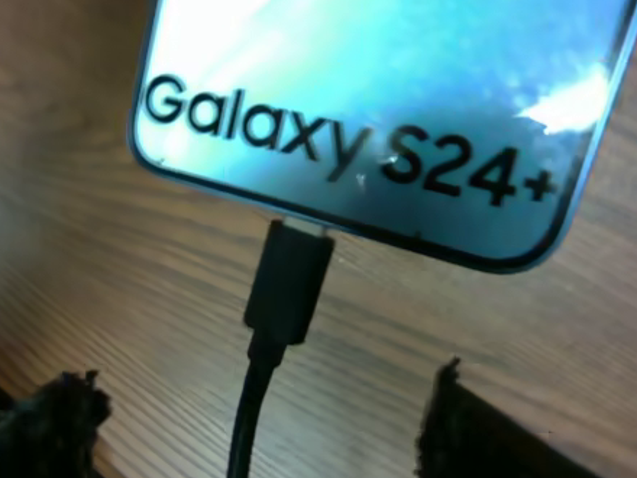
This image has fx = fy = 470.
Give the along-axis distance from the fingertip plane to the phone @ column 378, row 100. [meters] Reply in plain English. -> The forward distance from the fingertips along the approach axis to the phone @ column 378, row 100 is 0.008 m.
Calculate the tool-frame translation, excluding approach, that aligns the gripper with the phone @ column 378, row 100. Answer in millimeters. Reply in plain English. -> The in-plane displacement from the gripper axis to the phone @ column 378, row 100 amounts to 19 mm right and 58 mm up.
